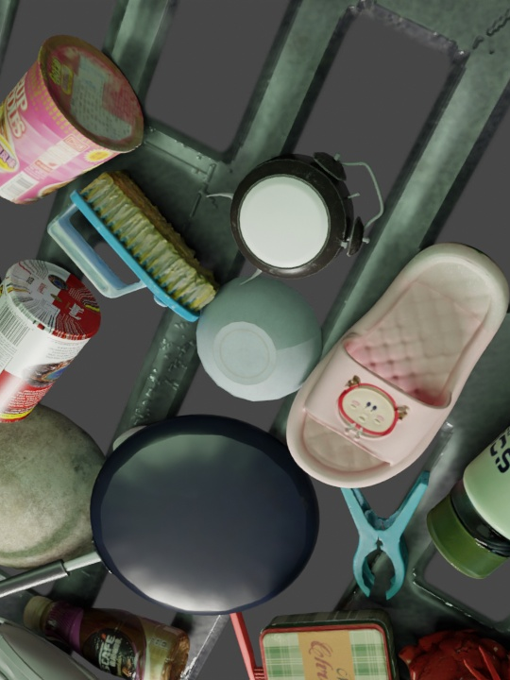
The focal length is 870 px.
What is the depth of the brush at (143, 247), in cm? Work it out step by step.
Edge pixels: (76, 191), (191, 322)
True size across the line of sight ≈ 13.9 cm
Size in pixels = √((191 − 76)² + (322 − 191)²) = 174 px
Depth = focal length × true size / size in pixels = 870 × 13.9 / 174 = 69.5 cm
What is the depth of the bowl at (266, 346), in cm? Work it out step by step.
Edge pixels: (195, 335), (321, 335)
True size across the line of sight ≈ 10.1 cm
Size in pixels = 321 − 195 = 126 px
Depth = focal length × true size / size in pixels = 870 × 10.1 / 126 = 69.7 cm
